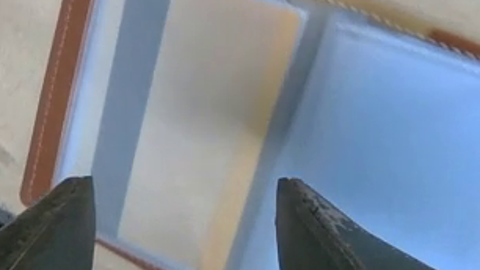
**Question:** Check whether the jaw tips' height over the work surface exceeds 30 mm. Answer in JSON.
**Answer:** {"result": true}

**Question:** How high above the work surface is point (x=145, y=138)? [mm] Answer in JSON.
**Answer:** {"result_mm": 0}

